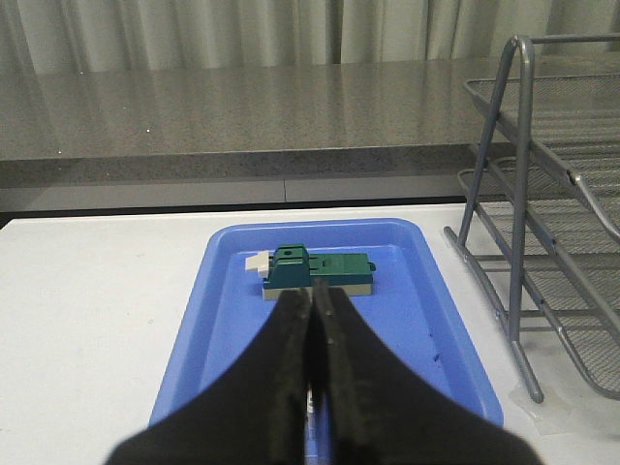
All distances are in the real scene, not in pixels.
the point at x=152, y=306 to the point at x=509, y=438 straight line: 20 inches
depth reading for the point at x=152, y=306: 20 inches
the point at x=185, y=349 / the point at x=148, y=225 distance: 12 inches
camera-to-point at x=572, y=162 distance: 18 inches
